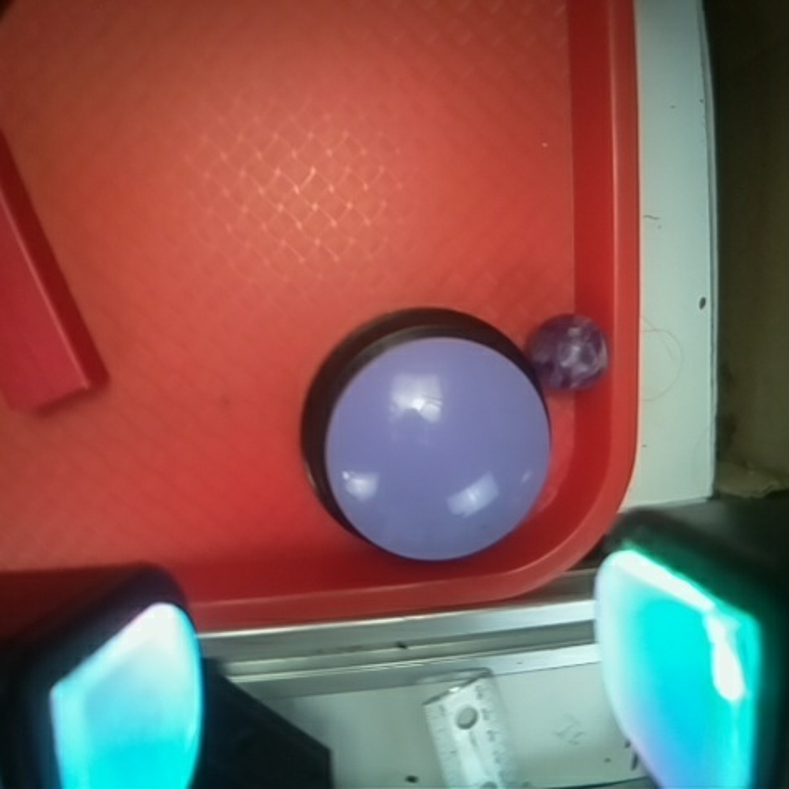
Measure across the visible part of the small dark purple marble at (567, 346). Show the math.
Actual size ≈ 2.5 cm
Opposite edges: (552, 317), (587, 386)
Size in the image = √((587 - 552)² + (386 - 317)²) = 77 px
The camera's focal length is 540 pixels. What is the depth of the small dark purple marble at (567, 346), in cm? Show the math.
Distance from the camera = focal length × actual size / size in the image = 540 × 2.5 / 77 = 17.5 cm
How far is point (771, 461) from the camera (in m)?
0.200
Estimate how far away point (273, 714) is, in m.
0.190
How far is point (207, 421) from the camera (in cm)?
18.6
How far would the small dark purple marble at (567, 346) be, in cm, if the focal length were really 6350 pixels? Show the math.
Distance from the camera = focal length × actual size / size in the image = 6350 × 2.5 / 77 = 206.2 cm
